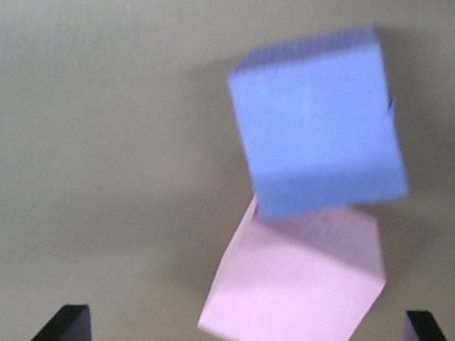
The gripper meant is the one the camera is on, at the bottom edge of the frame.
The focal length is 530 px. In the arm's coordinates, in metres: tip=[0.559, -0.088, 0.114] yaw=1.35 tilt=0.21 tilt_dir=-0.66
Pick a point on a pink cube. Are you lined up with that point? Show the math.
Pink cube: at (293, 289)
Where the gripper would land: (269, 246)
Offset right in the image: about 0.011 m
Offset up in the image: about -0.020 m
Image right, in the arm's axes = (cos(yaw), sin(yaw)) = (cos(1.35), sin(1.35)) = (0.219, 0.976)
Image up, in the arm's axes = (-sin(yaw), cos(yaw)) = (-0.976, 0.219)
Move = offset right * image right + offset up * image up = 0.011 * (0.219, 0.976) + (-0.020) * (-0.976, 0.219) = (0.022, 0.006) m
Target = tip + move = (0.559, -0.088) + (0.022, 0.006) = (0.581, -0.082) m
Distance to move = sqrt(0.022^2 + 0.006^2) = 0.023 m
Lined up (within 0.02 m)? 0.023 >= 0.02, so no
